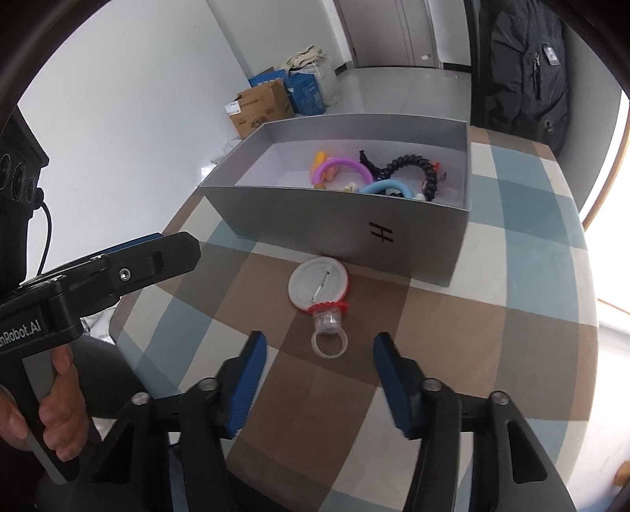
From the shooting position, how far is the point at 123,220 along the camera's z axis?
2.353 feet

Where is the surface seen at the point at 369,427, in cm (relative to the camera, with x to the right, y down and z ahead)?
(2.5, 7.9, 10.6)

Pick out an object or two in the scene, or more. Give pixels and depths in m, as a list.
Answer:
- checked counter (492, 315): 0.115 m
- grey box (346, 220): 0.125 m
- round white pin badge (318, 283): 0.158 m

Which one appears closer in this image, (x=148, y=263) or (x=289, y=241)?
(x=148, y=263)

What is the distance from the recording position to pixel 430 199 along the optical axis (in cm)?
15.1

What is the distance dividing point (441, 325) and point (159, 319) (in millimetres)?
228

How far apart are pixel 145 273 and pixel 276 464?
119 millimetres

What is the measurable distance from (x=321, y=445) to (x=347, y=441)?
0.014 metres

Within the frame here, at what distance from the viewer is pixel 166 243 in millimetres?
89

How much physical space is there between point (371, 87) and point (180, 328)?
1891mm

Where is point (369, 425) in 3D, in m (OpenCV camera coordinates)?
(0.025, 0.078, 0.106)

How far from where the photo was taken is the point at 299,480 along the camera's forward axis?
97 mm

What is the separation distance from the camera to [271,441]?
0.371 ft

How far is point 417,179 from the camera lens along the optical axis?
0.182 m

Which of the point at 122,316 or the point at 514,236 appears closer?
the point at 514,236

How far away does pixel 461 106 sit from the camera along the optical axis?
98.7 centimetres

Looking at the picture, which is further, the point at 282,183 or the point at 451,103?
the point at 451,103

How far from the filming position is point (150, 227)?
0.841 meters
